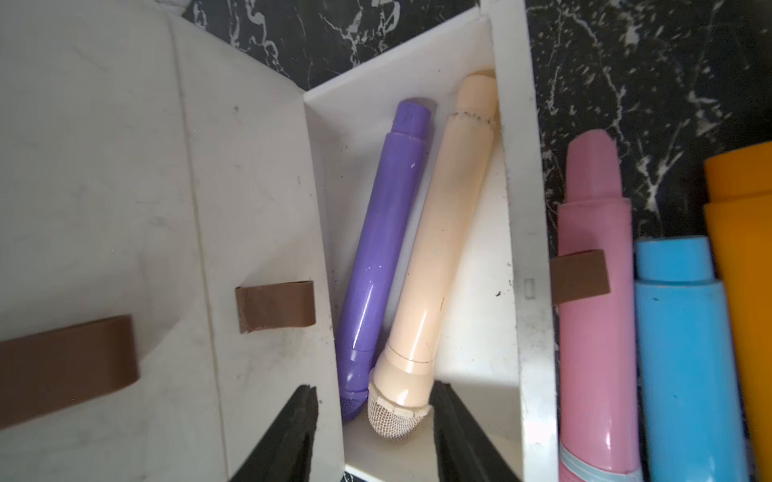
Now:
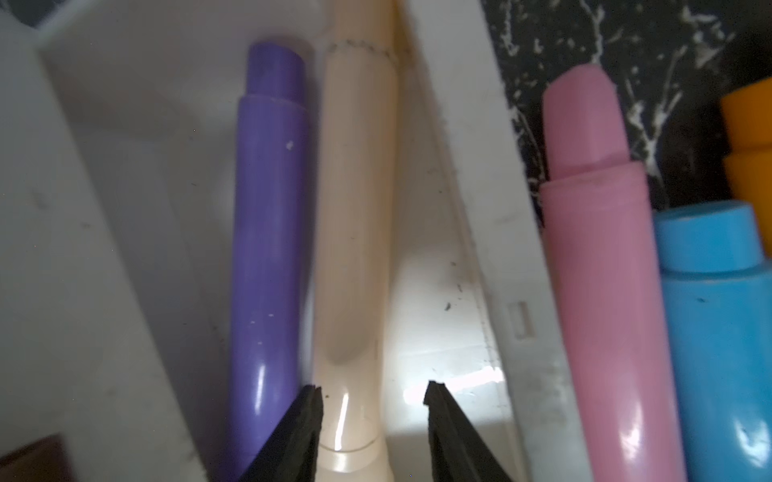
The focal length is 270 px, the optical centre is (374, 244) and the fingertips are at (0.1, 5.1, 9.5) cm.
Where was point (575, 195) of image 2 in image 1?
[577, 214]
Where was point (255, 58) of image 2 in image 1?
[402, 111]
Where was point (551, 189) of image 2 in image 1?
[563, 209]
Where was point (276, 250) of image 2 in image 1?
[389, 227]
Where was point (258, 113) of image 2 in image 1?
[397, 144]
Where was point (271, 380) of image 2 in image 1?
[372, 306]
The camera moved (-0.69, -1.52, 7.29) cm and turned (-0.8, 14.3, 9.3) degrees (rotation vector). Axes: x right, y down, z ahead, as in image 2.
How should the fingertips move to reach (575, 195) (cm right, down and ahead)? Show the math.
Same point in image 1: (577, 214)
Lens distortion: small
Corrected for the turn = (577, 214) rotated by (0.8, -14.3, -9.3) degrees = (481, 191)
Disparity in x = 481 - 575 = -94 px
Pixels from centre = 481 - 374 = 107 px
Depth = (focal length * move right - pixels from centre * move ahead) / disparity = (270 * (-0.69) - 107 * 7.29) / (-94) = (-186.3 - 780.03) / (-94) = -966.33 / (-94) = 10.3 cm
Right of the camera = (x - centre x) * depth / focal length = (575 - 374) * 10.3 / 270 = 7.7 cm
Down from the camera = (y - centre y) * depth / focal length = (195 - 244) * 10.3 / 270 = -1.9 cm
Offset = (right, down, depth) - fingertips = (7.7, -1.9, 10.3) - (0.1, 5.1, 9.5) = (7.6, -7.0, 0.8) cm
Would the fingertips close on that exact spot? no
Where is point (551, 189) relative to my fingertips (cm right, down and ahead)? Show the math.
Same point in image 1: (563, 209)
Lens distortion: small
Corrected for the turn = (563, 209) rotated by (0.8, -14.3, -9.3) degrees = (469, 188)
Disparity in x = 469 - 551 = -82 px
Pixels from centre = 469 - 374 = 95 px
Depth = (focal length * move right - pixels from centre * move ahead) / disparity = (270 * (-0.69) - 95 * 7.29) / (-82) = (-186.3 - 692.55) / (-82) = -878.85 / (-82) = 10.7 cm
Right of the camera ~ 7.0 cm
Down from the camera ~ -2.0 cm
Offset = (right, down, depth) - fingertips = (7.0, -2.0, 10.7) - (0.1, 5.1, 9.5) = (6.9, -7.1, 1.2) cm
Would the fingertips close on that exact spot? no
